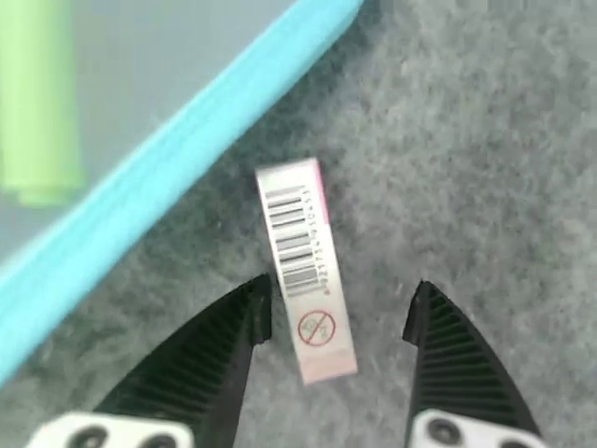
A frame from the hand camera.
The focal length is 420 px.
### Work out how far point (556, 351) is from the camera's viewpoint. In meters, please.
Roughly 0.151 m from the viewpoint.

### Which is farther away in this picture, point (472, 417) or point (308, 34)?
That would be point (308, 34).

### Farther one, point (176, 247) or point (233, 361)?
Point (176, 247), it's more distant.

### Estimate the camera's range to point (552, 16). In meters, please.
It's about 0.137 m away.

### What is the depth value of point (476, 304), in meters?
Roughly 0.144 m.

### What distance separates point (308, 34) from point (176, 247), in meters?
roughly 0.071 m

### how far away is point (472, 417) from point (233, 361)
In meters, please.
Estimated: 0.052 m.

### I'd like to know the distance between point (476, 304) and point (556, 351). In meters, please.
Roughly 0.037 m.

